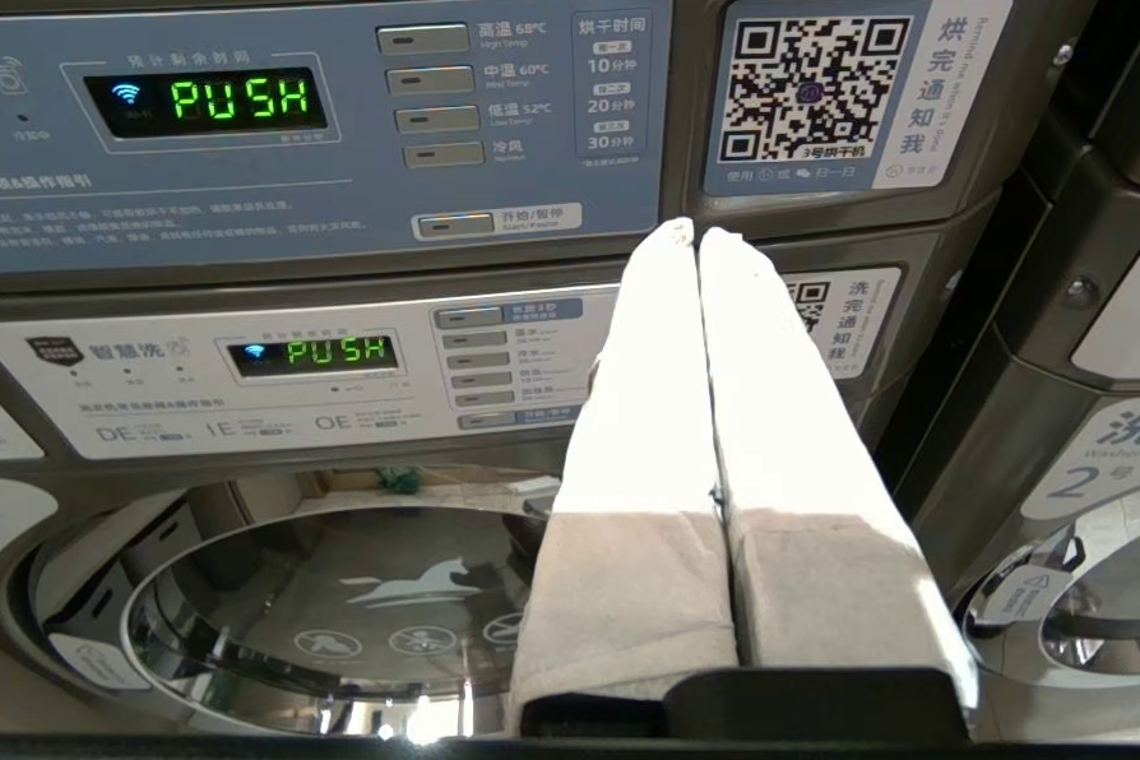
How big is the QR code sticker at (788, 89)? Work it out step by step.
Actual span ≈ 6.2 cm
Edges: (728, 89), (893, 89)
Span in the image = 893 - 728 = 165 px
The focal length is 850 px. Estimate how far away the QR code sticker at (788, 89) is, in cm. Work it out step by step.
Depth = focal length × actual span / span in the image = 850 × 6.2 / 165 = 31.9 cm
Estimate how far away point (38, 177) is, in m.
0.29
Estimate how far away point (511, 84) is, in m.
0.28
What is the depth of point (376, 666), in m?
0.71
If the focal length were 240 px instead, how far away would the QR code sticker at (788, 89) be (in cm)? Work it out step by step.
Depth = focal length × actual span / span in the image = 240 × 6.2 / 165 = 9.0 cm
